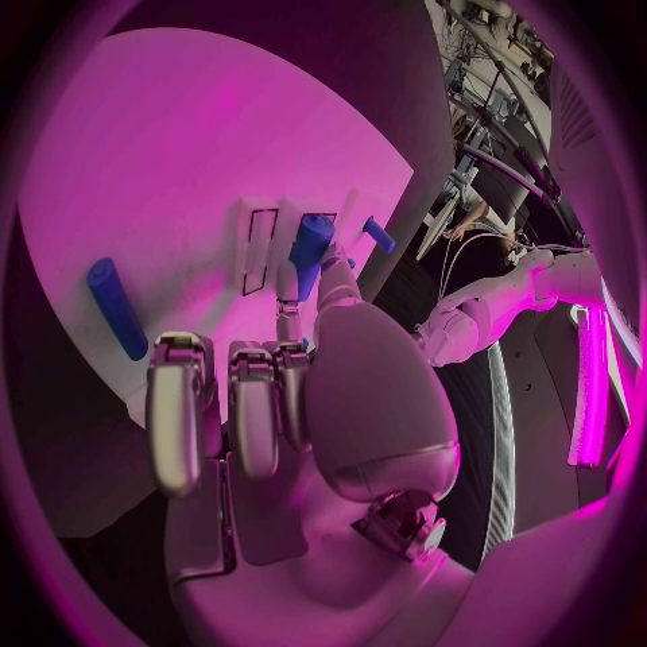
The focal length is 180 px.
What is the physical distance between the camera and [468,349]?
0.903 ft

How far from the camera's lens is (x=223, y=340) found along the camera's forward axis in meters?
0.155

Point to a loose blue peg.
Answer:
(115,306)

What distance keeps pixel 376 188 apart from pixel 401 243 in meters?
0.371

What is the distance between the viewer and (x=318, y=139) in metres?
0.098

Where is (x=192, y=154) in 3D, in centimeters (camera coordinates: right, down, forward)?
(-5.6, -6.0, 5.5)

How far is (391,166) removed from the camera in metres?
0.181

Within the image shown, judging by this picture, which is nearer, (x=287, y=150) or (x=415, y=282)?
(x=287, y=150)

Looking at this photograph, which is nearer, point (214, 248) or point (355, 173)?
point (214, 248)

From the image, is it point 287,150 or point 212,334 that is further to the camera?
point 212,334

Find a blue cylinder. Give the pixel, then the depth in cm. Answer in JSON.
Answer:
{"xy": [310, 252], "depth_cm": 12.6}

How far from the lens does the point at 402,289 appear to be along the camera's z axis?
1.676 m

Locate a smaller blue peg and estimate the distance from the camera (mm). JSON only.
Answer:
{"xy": [382, 236], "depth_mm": 202}

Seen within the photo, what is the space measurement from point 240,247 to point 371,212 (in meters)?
0.176

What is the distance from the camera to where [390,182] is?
203mm

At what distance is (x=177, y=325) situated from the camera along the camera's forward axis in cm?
10.3

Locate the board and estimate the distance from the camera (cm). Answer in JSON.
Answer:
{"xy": [175, 177], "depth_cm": 5.6}

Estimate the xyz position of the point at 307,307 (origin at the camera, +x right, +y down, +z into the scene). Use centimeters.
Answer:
(-1.5, -1.7, 25.8)

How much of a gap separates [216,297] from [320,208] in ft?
0.305

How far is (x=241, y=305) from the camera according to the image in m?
0.148

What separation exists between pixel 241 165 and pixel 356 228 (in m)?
0.160
